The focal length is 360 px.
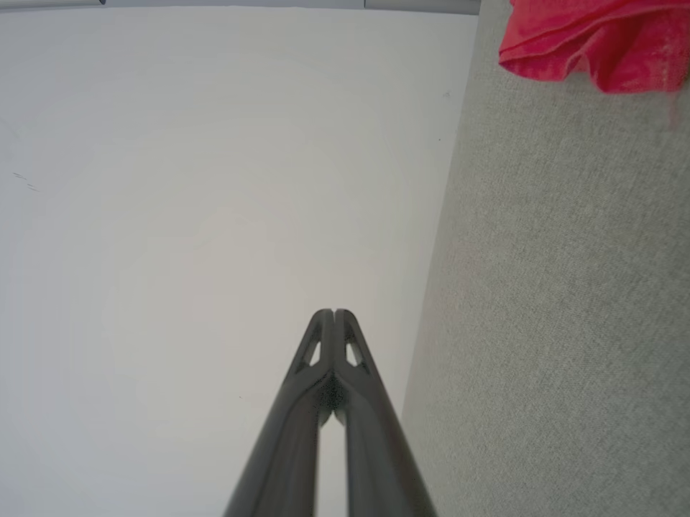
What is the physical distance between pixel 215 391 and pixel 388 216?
0.515 meters

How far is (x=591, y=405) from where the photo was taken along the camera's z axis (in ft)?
0.548

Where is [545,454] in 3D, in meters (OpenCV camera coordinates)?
(0.111, 0.109, 0.198)

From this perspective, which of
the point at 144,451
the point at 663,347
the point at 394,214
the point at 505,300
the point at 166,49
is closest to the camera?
the point at 663,347

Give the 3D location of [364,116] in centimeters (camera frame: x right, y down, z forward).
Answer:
(3.0, -21.6, 54.2)

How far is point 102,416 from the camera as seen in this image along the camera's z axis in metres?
0.769

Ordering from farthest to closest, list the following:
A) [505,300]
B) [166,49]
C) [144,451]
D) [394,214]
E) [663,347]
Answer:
1. [144,451]
2. [394,214]
3. [166,49]
4. [505,300]
5. [663,347]

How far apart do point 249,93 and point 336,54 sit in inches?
5.31

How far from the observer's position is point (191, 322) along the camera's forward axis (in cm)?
66.1

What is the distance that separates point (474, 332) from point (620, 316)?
0.134 meters

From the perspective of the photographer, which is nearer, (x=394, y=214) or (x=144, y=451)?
(x=394, y=214)

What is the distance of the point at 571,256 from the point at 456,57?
0.443 metres

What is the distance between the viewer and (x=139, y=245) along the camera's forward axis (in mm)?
584

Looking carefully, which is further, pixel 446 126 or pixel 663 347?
pixel 446 126

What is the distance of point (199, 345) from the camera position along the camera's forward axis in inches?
27.01

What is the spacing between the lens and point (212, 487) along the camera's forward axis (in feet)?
2.990

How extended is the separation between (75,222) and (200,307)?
24.8cm

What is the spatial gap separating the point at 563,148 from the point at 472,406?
20.0 centimetres

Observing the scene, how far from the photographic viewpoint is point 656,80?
0.129m

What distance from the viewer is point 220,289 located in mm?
638

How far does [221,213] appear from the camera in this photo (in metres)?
0.578

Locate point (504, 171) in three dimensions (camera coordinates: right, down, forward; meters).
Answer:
(0.108, -0.058, 0.243)

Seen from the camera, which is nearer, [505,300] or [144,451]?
[505,300]
